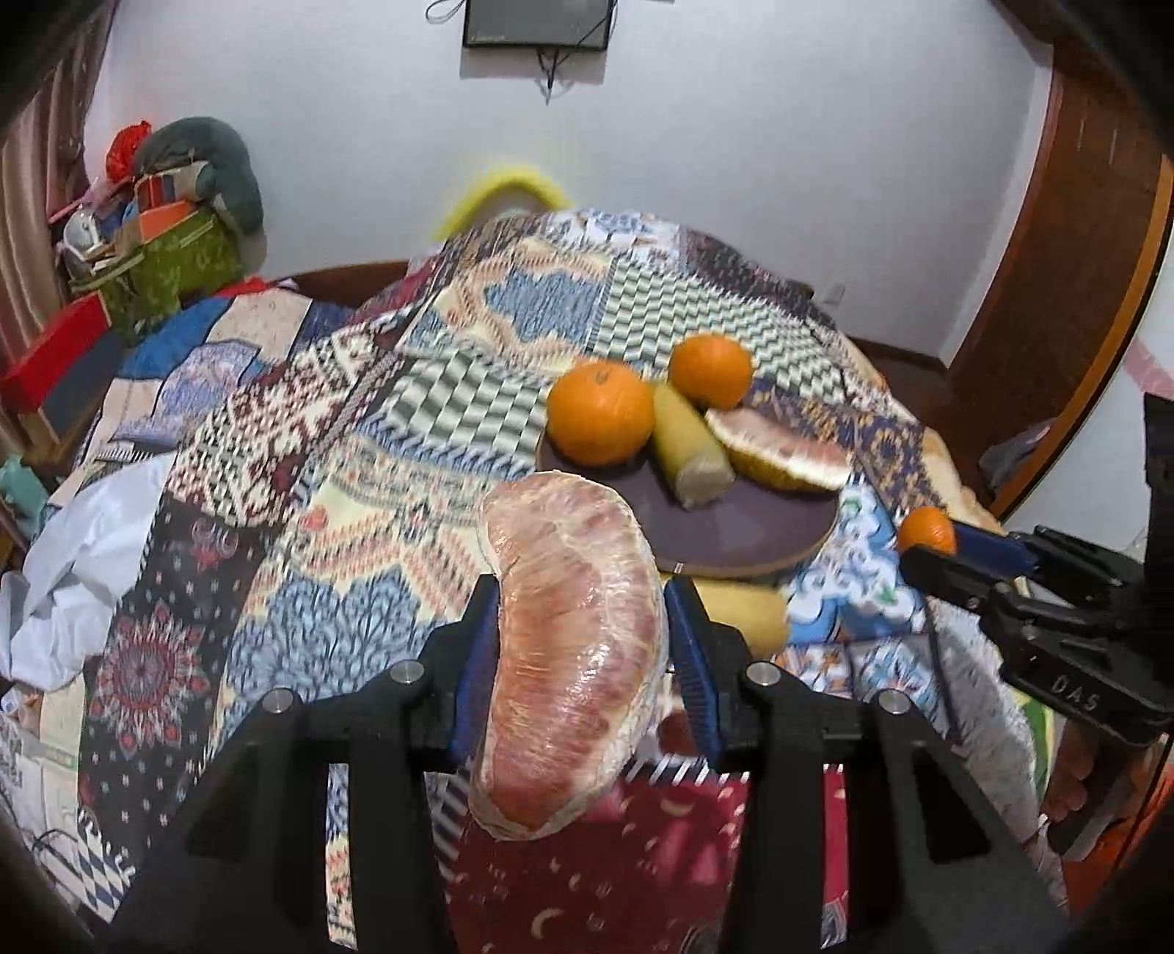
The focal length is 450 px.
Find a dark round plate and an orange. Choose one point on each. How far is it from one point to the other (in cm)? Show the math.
Dark round plate: pixel (752, 531), depth ~ 24.8 cm
Orange: pixel (601, 415), depth ~ 25.4 cm
Gap across the image ~ 11.0 cm
Depth gap = 25.4 - 24.8 = 0.6 cm
Distance = sqrt(gap across the image**2 + depth gap**2) = sqrt(11.0**2 + 0.6**2) = 11.0 cm
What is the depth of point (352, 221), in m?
1.148
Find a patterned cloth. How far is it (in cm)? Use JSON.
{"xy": [312, 544], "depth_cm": 19.8}
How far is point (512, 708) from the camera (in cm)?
9.3
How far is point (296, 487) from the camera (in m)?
0.226
